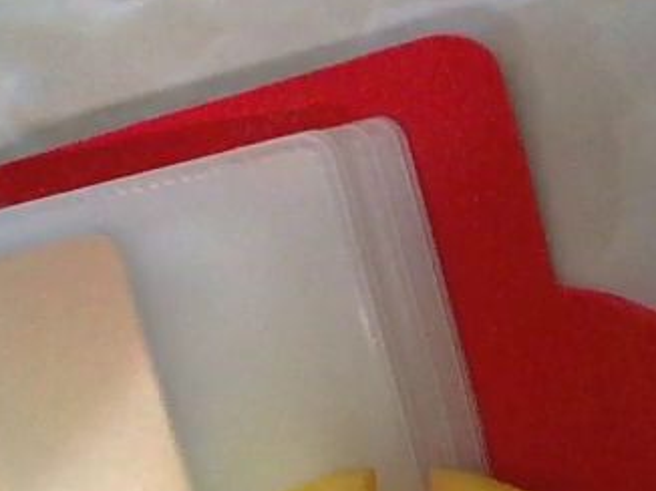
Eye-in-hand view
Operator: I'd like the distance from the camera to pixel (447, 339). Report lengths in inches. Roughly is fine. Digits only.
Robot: 3
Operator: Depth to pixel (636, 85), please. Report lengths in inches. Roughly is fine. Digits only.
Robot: 3
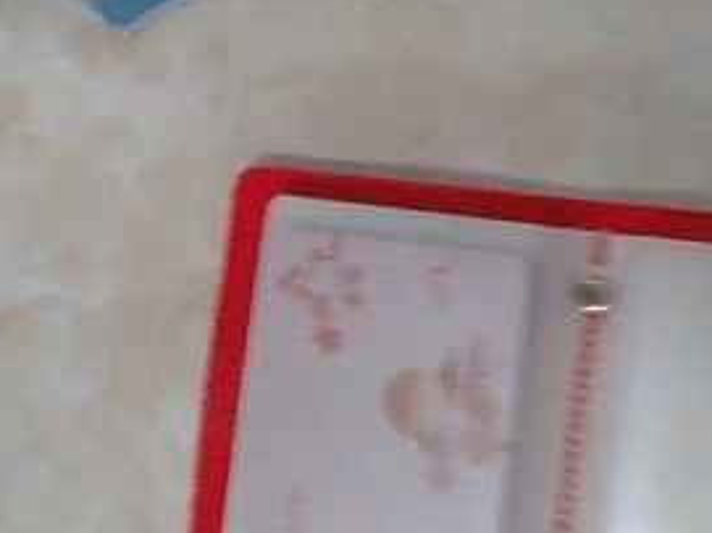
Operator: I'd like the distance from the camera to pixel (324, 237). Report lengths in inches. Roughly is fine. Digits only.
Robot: 8
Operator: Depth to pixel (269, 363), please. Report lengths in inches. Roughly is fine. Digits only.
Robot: 8
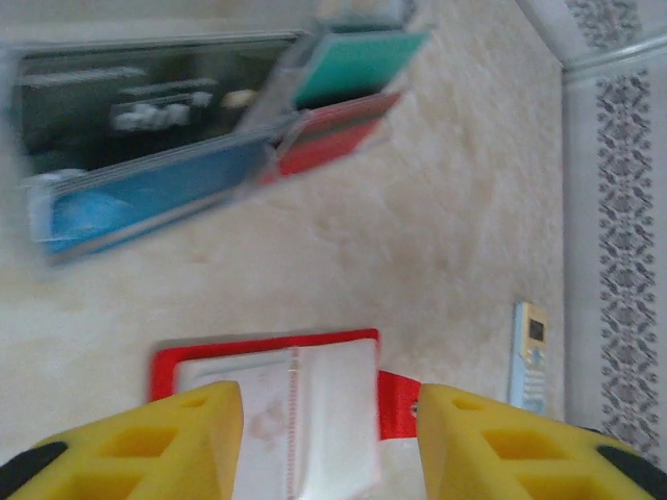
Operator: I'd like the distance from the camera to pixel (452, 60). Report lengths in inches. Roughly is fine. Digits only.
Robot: 15
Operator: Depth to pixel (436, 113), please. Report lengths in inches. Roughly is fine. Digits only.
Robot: 14
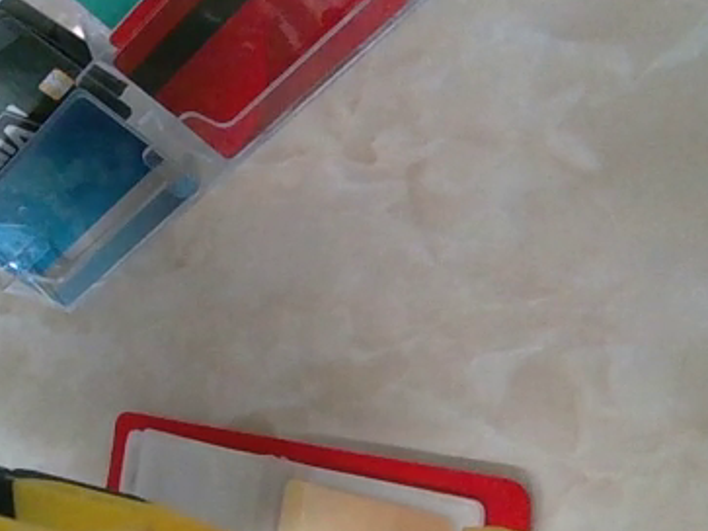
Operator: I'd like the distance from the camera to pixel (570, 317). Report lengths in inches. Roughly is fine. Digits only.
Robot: 8
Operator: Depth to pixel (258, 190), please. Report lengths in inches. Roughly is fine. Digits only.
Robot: 11
